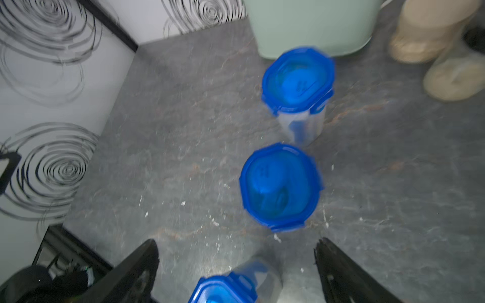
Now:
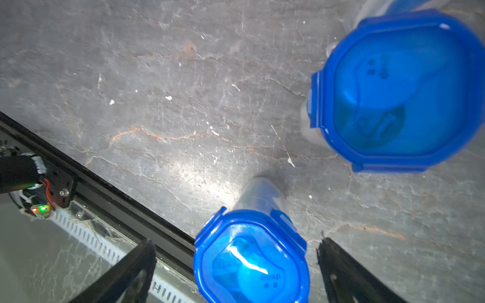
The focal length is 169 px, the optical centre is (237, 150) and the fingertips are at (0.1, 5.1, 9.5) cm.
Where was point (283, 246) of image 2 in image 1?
[238, 300]
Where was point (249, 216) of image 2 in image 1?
[216, 278]
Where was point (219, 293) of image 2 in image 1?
out of view
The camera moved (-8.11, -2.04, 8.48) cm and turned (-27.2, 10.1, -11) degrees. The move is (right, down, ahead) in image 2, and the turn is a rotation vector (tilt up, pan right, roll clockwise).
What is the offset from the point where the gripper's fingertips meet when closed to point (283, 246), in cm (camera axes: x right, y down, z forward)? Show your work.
Match in image 1: (238, 300)
Lens distortion: small
Without the rotation = (238, 300) rotated by (27.2, -10.1, 11) degrees = (195, 191)
Disparity in x = 195 - 283 = -88 px
Pixels from centre = 195 - 237 = -42 px
Depth = (focal length × move right - pixels from centre × move ahead) / disparity = (169 × (-8.11) - (-42) × 8.48) / (-88) = (-1370.59 - (-356.16)) / (-88) = -1014.43 / (-88) = 11.5 cm
Right of the camera ≈ 3.1 cm
Down from the camera ≈ 6.0 cm
Offset = (right, down, depth) - fingertips = (3.1, 6.0, 11.5) - (0.1, 5.1, 9.5) = (3.0, 0.9, 2.0) cm
Between the fingers? maybe
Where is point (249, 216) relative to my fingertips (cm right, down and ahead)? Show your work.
Match in image 1: (216, 278)
Lens distortion: small
Without the rotation = (216, 278) rotated by (27.2, -10.1, 11) degrees = (178, 175)
Disparity in x = 178 - 249 = -71 px
Pixels from centre = 178 - 237 = -59 px
Depth = (focal length × move right - pixels from centre × move ahead) / disparity = (169 × (-8.11) - (-59) × 8.48) / (-71) = (-1370.59 - (-500.32)) / (-71) = -870.27 / (-71) = 12.3 cm
Right of the camera ≈ 0.9 cm
Down from the camera ≈ 4.4 cm
Offset = (right, down, depth) - fingertips = (0.9, 4.4, 12.3) - (0.1, 5.1, 9.5) = (0.8, -0.7, 2.8) cm
Between the fingers? no
